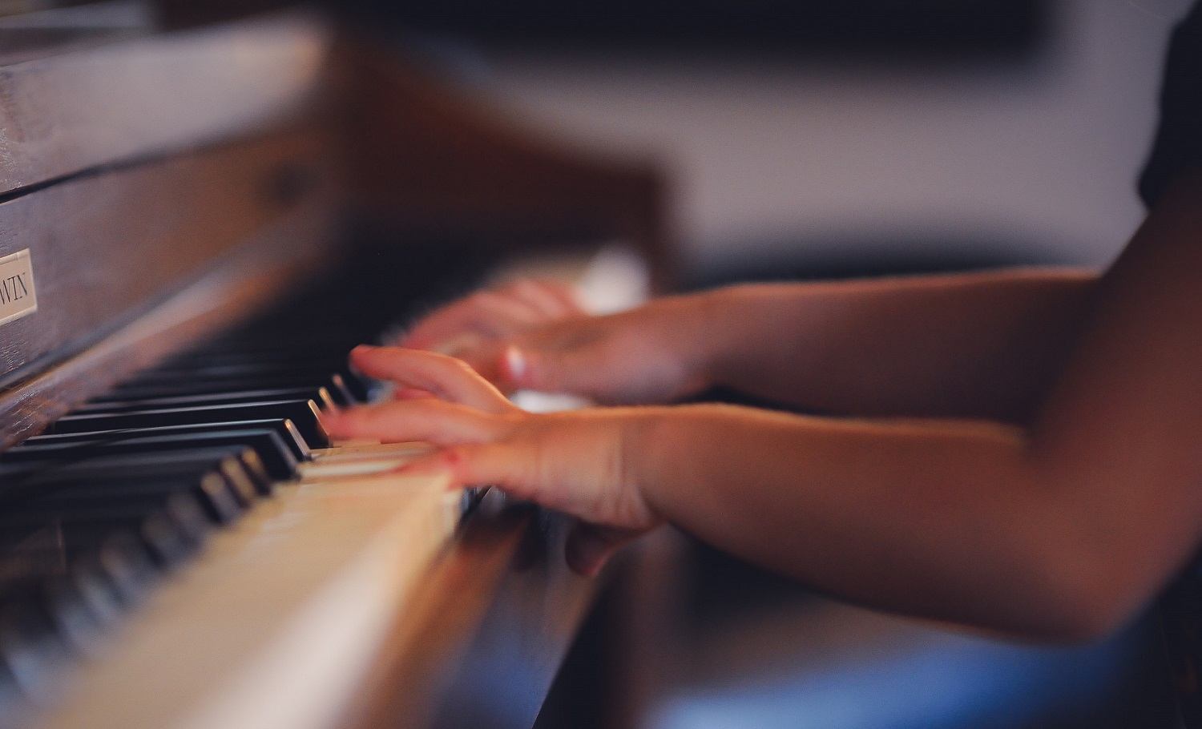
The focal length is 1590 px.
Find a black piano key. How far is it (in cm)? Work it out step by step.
Position in the image: (185, 430)
Opposite edges: (22, 445), (298, 432)
Apparent span = √((298 − 22)² + (445 − 432)²) = 276 px
Actual span ≈ 8.5 cm
Distance = focal length × actual span / apparent span = 1590 × 8.5 / 276 = 49.0 cm
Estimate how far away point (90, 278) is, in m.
0.558
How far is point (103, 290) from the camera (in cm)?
56.5
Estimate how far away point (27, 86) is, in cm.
52.6
